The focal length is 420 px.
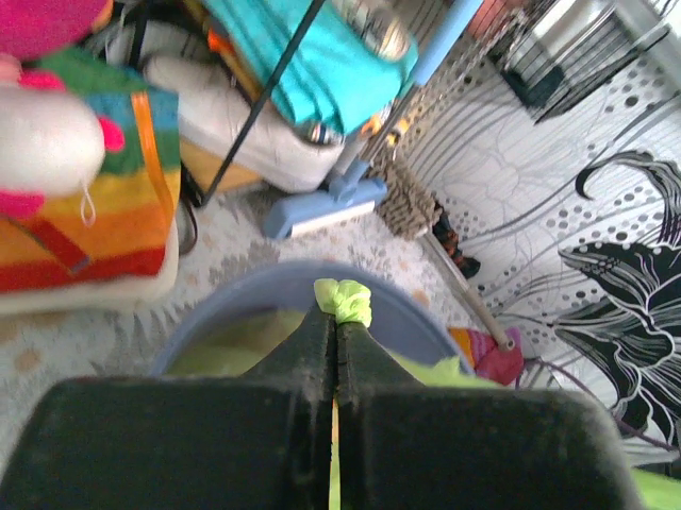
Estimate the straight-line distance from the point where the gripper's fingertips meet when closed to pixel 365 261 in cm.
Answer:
55.9

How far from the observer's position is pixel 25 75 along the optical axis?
0.418 metres

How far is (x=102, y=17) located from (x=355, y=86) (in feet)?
0.957

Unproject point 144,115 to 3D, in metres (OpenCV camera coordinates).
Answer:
(-0.240, -0.180, 0.502)

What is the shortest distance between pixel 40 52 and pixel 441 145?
678 mm

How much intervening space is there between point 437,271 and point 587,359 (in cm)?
33.7

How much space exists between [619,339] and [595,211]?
0.240m

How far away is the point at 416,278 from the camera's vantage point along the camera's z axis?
2.489ft

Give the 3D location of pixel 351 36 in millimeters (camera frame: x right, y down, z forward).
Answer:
(14, -257, 467)

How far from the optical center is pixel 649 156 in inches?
24.41

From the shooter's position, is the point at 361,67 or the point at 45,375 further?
the point at 361,67

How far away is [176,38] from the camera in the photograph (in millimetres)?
571

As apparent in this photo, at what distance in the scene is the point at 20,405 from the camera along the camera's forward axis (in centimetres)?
37.4

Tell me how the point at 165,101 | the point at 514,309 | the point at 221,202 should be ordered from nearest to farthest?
the point at 165,101 → the point at 221,202 → the point at 514,309

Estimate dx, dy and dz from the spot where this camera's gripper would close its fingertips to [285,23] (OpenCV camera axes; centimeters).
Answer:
(-5.1, -24.8, 25.1)

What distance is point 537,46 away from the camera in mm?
518

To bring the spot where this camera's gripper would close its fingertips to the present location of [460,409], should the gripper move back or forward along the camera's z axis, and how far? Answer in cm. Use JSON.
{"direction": "back", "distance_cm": 11.6}

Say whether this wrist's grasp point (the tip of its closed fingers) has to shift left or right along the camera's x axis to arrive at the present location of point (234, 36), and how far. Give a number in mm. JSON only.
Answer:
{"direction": "left", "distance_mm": 102}

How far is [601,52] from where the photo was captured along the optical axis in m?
0.588

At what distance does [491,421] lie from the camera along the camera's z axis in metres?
0.033

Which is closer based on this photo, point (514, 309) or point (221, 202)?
point (221, 202)

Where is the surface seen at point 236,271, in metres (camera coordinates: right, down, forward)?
(-0.141, 0.014, 0.567)

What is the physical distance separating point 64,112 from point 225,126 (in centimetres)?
19.0

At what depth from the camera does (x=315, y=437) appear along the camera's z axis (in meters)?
0.051

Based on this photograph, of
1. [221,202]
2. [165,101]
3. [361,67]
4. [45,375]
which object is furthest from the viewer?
[221,202]

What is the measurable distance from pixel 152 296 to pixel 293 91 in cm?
27.1

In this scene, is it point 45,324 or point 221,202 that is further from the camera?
point 221,202
